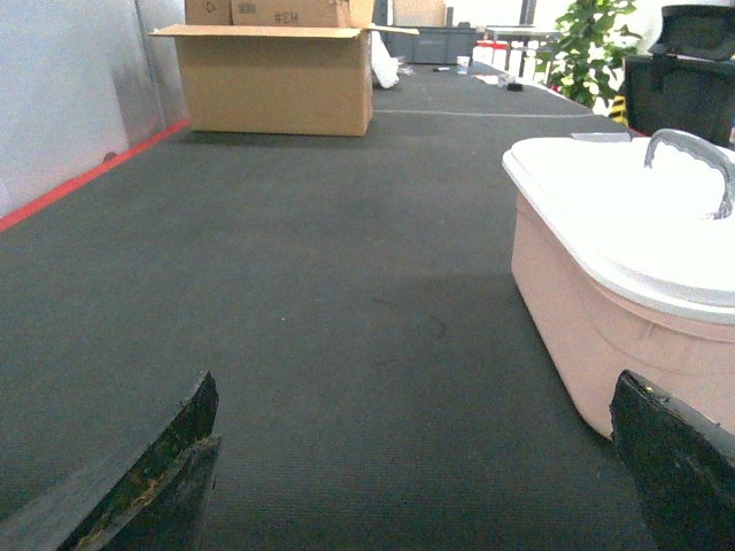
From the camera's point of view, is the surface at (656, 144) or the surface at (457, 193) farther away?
The surface at (457, 193) is the more distant one.
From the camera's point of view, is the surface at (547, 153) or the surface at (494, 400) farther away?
The surface at (547, 153) is the more distant one.
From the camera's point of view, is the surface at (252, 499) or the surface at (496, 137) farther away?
The surface at (496, 137) is the more distant one.
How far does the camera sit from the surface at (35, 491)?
0.320 m, roughly.
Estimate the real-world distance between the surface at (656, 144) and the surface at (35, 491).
Looks like 0.556 m.
